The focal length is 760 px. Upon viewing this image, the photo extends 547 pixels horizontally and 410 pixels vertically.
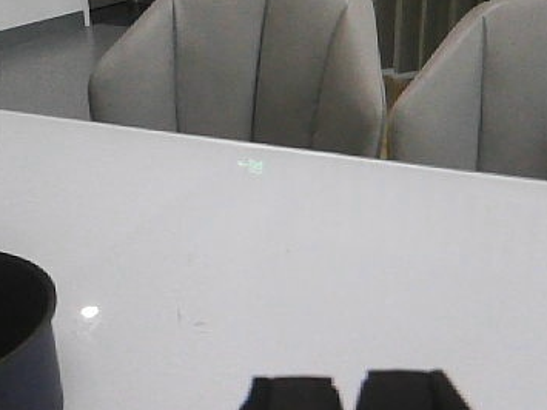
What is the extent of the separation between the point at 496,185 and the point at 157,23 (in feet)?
2.18

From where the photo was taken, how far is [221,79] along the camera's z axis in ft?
4.14

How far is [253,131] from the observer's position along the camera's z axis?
127.9cm

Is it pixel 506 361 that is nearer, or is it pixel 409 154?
pixel 506 361

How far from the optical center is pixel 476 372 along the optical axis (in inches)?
20.30

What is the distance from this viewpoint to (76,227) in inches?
29.27

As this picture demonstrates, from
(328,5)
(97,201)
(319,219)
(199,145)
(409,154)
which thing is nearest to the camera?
(319,219)

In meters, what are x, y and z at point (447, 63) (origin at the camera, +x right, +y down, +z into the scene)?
(0.251, -0.203, 1.082)

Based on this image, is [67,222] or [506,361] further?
[67,222]

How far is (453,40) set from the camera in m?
1.09

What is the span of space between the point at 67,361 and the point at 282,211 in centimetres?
29.3

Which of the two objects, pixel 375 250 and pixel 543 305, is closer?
pixel 543 305

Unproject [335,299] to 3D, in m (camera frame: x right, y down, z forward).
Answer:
(0.050, 0.077, 0.608)

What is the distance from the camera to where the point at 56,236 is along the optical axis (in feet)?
2.38

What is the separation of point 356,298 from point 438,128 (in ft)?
1.76

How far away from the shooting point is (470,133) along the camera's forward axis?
3.606 ft

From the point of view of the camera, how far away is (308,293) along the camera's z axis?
0.62 metres

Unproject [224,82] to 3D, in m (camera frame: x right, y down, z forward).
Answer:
(-0.080, -0.201, 1.264)

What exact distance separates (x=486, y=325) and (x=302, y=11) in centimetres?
75.9

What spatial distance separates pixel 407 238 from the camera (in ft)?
2.32

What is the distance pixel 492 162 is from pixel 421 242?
0.46 m

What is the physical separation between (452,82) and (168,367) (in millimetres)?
706

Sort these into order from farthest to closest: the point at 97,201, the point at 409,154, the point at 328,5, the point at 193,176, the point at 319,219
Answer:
the point at 328,5 → the point at 409,154 → the point at 193,176 → the point at 97,201 → the point at 319,219
